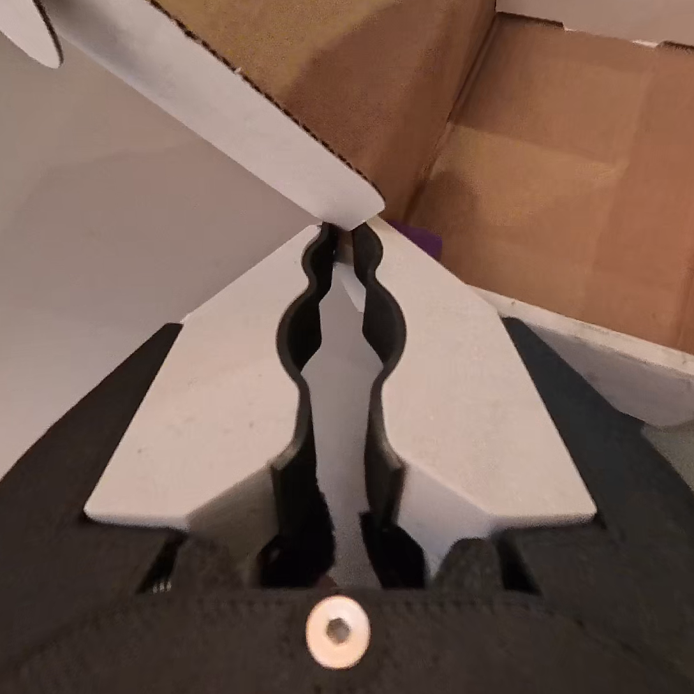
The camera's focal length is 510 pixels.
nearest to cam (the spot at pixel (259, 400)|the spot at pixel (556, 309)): The spot at pixel (259, 400).
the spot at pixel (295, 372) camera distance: 85 millimeters.
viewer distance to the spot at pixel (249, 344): 90 millimeters.
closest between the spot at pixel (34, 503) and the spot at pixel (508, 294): The spot at pixel (34, 503).
